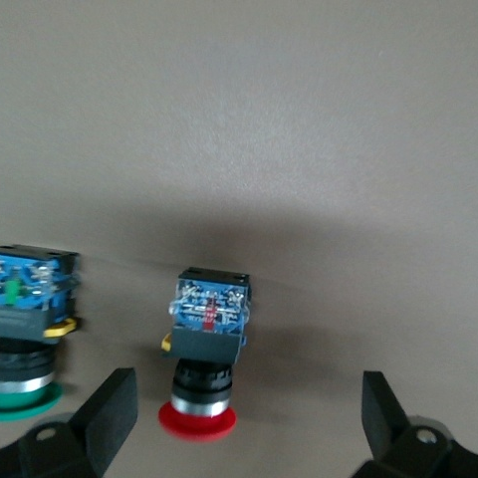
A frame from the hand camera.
nearer to end effector the green button near column 18, row 338 vs the red button near column 207, row 349: The red button
